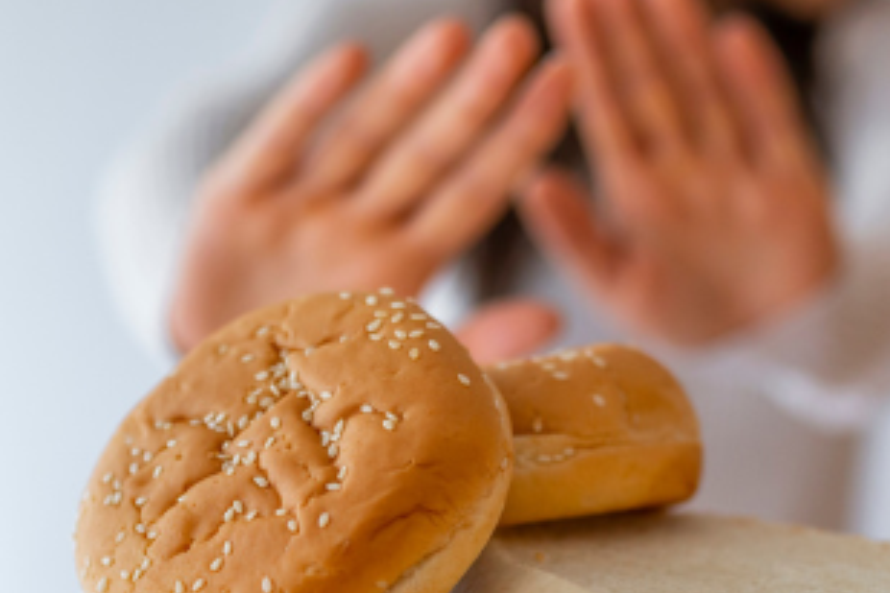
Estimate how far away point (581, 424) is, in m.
0.62
